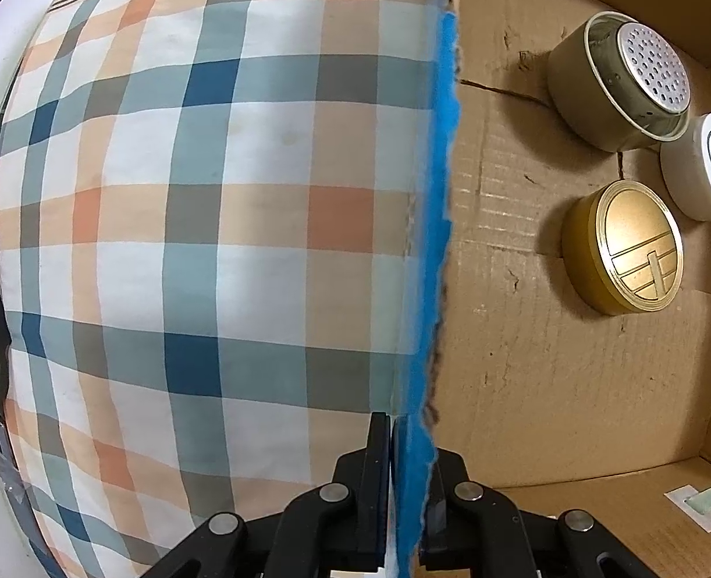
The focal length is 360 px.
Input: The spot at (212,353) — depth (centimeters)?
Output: 16.5 cm
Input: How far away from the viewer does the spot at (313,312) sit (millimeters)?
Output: 164 mm
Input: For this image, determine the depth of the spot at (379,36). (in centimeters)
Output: 15.7 cm
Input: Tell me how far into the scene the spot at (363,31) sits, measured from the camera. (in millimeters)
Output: 157 mm
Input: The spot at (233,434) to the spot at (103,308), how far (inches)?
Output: 4.0 in
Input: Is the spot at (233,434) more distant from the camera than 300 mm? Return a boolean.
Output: False
